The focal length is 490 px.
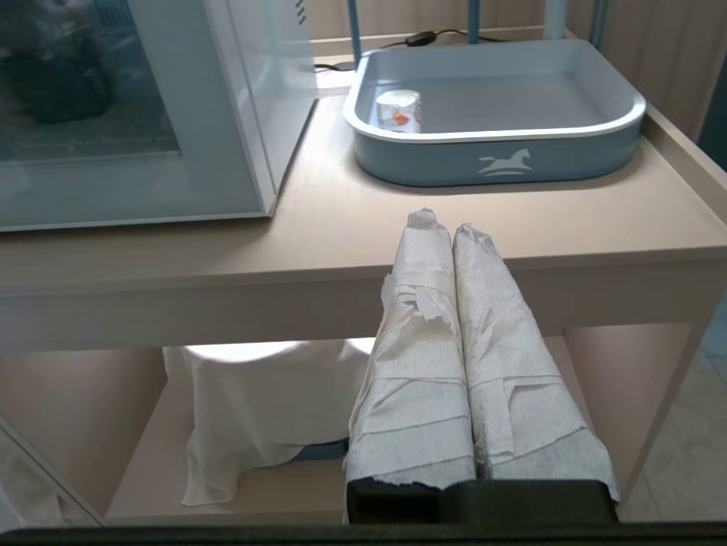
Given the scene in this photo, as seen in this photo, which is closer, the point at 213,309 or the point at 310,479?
the point at 213,309

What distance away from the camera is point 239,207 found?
19.50 inches

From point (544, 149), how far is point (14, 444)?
759 mm

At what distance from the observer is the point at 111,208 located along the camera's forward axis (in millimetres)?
506

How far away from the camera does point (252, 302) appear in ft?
1.586

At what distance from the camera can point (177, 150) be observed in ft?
1.519

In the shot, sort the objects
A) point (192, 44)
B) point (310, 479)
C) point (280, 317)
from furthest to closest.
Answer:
point (310, 479) > point (280, 317) > point (192, 44)

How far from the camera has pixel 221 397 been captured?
2.463ft

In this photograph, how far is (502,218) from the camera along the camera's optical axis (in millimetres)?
478

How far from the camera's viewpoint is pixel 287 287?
46.7 centimetres

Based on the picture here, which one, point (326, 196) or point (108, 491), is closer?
point (326, 196)

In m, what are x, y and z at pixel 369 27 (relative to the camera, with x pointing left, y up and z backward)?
(-0.014, 0.502, -1.013)

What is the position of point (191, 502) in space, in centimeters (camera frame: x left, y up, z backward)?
(27.5, -36.8, -81.4)

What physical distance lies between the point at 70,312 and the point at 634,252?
0.535 m

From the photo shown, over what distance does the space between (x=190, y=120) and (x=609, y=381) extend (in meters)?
0.678

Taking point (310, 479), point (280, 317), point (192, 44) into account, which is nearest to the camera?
point (192, 44)

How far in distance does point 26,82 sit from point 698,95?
115.6cm

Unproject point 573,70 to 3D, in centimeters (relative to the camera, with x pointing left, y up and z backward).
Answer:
(-32.7, 31.5, -74.0)

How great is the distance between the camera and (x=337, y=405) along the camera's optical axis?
747mm

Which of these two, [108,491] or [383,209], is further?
[108,491]

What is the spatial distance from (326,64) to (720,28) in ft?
2.517

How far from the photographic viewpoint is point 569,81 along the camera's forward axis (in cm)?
73.0

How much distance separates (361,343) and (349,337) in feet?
0.600
